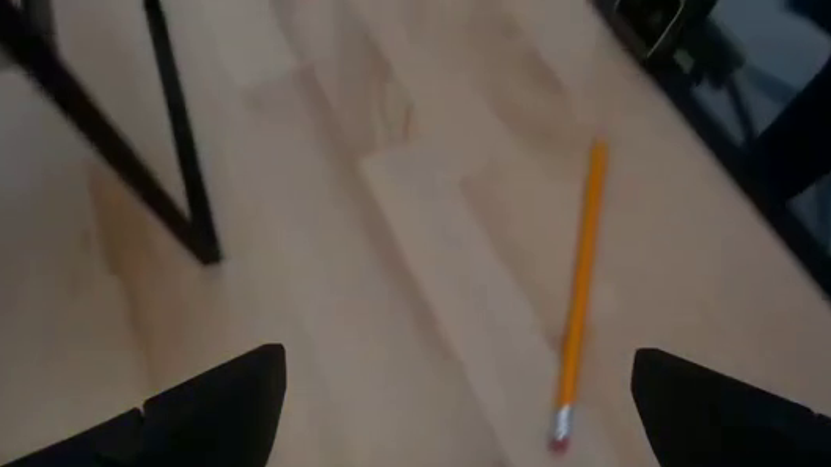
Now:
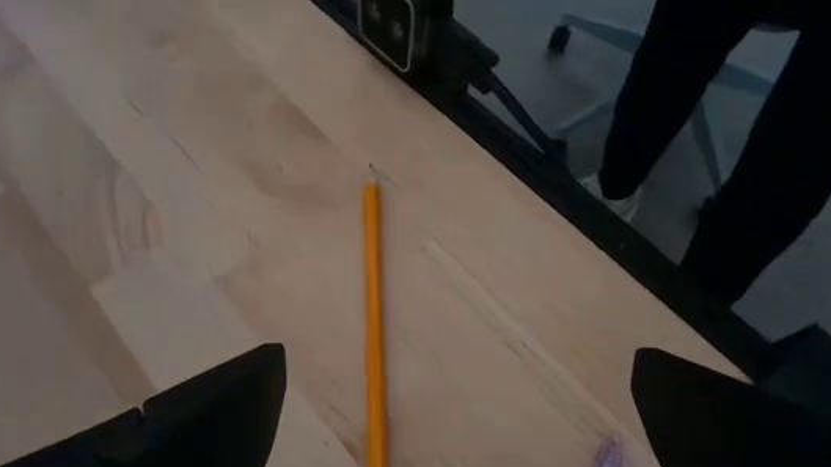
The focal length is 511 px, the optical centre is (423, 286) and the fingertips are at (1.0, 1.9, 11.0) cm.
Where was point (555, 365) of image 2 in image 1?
[727, 325]
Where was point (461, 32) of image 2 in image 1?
[713, 33]
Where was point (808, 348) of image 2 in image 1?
out of view
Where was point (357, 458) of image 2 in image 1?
[555, 350]
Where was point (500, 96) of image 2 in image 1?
[730, 95]
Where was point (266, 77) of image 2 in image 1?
[520, 30]
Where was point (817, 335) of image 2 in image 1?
out of view
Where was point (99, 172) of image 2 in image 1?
[375, 70]
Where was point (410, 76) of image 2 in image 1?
[649, 59]
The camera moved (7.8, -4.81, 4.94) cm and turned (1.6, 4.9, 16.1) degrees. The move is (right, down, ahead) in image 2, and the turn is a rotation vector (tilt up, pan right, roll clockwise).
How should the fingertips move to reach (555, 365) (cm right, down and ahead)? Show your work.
Same point in image 1: (727, 325)
Lens distortion: small
Corrected for the turn = (727, 325) rotated by (-1.6, -4.9, -16.1) degrees = (672, 261)
Disparity in x = 672 - 555 = 117 px
Pixels from centre = 672 - 423 = 249 px
Depth = (focal length * move right - pixels from centre * move ahead) / disparity = (511 * 7.8 - 249 * 4.94) / 117 = (3985.8 - 1230.06) / 117 = 2755.74 / 117 = 23.6 cm
Right of the camera = (x - centre x) * depth / focal length = (555 - 423) * 23.6 / 511 = 6.1 cm
Down from the camera = (y - centre y) * depth / focal length = (365 - 286) * 23.6 / 511 = 3.6 cm
From the fingertips = (right, down, depth) - fingertips = (6.1, 3.6, 23.6) - (1.0, 1.9, 11.0) = (5.1, 1.7, 12.6) cm
Between the fingers? no
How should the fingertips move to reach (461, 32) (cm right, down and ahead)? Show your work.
Same point in image 1: (713, 33)
Lens distortion: small
Corrected for the turn = (713, 33) rotated by (-1.6, -4.9, -16.1) degrees = (581, -1)
Disparity in x = 581 - 461 = 120 px
Pixels from centre = 581 - 423 = 158 px
Depth = (focal length * move right - pixels from centre * move ahead) / disparity = (511 * 7.8 - 158 * 4.94) / 120 = (3985.8 - 780.52) / 120 = 3205.28 / 120 = 26.7 cm
Right of the camera = (x - centre x) * depth / focal length = (461 - 423) * 26.7 / 511 = 2.0 cm
Down from the camera = (y - centre y) * depth / focal length = (32 - 286) * 26.7 / 511 = -13.3 cm
From the fingertips = (right, down, depth) - fingertips = (2.0, -13.3, 26.7) - (1.0, 1.9, 11.0) = (1.0, -15.2, 15.7) cm
Between the fingers? no
